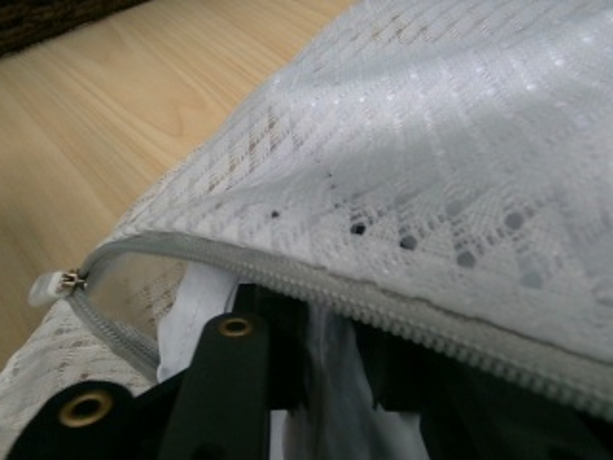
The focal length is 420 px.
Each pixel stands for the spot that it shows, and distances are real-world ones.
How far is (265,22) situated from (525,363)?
0.847 feet

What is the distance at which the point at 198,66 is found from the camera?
9.20 inches

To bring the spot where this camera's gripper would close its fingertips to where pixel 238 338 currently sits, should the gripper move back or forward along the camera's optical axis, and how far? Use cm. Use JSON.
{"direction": "back", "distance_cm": 4.7}

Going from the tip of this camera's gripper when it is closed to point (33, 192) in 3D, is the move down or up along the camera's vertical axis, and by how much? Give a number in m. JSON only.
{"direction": "up", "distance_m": 0.023}

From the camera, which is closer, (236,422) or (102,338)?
(236,422)

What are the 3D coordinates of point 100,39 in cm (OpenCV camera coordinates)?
(-12.5, -11.6, 24.5)

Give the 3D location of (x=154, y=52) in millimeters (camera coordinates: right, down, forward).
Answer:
(-89, -104, 239)

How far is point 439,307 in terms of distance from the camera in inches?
2.47

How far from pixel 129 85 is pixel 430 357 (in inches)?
8.61

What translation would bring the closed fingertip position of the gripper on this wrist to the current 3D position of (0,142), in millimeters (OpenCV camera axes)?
(-153, -49, 83)

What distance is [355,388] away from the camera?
3.24 inches

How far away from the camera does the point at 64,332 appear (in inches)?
3.60

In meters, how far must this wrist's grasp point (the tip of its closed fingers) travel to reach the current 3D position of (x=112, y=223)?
0.10

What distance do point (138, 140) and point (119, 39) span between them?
9.1cm

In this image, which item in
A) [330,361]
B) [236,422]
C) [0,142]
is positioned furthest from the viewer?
[0,142]

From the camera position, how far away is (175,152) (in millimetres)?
197

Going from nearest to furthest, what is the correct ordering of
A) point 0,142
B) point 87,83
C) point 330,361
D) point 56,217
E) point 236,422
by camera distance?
1. point 236,422
2. point 330,361
3. point 56,217
4. point 0,142
5. point 87,83

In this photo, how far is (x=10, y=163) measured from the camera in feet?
0.62

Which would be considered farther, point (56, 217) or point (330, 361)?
point (56, 217)

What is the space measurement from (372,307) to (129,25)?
26.3cm

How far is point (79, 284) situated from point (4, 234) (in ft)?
0.34

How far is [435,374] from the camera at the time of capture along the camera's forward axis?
0.06 m

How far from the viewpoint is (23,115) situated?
0.676 ft

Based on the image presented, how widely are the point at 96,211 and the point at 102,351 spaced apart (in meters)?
0.10

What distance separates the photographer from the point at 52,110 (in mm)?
209

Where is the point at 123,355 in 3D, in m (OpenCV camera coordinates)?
(-0.042, 0.029, 0.093)

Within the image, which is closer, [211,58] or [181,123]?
[181,123]
